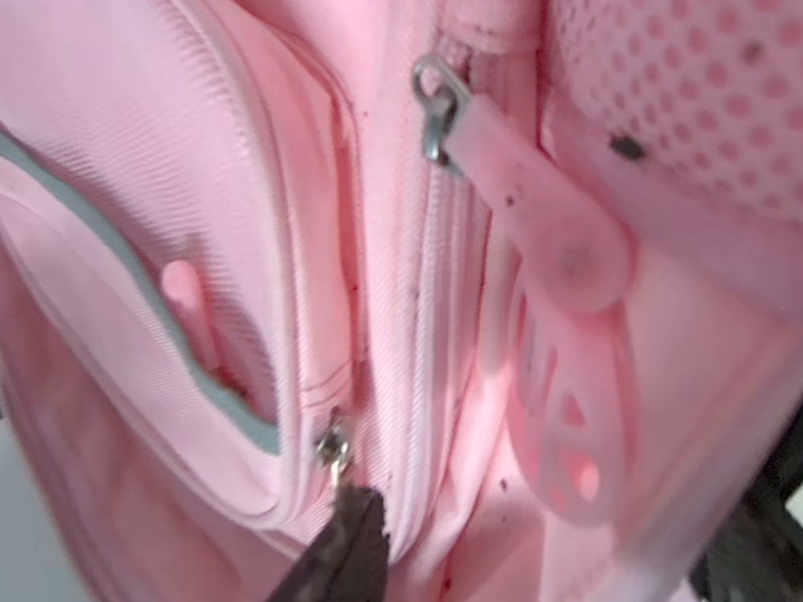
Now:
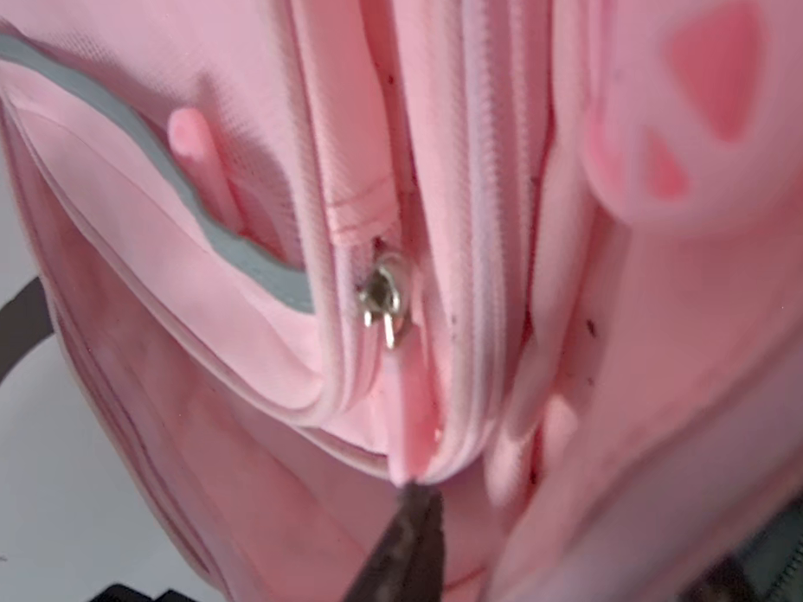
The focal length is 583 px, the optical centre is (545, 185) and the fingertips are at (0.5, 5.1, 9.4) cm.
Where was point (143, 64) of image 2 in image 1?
[135, 201]
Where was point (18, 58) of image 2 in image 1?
[4, 153]
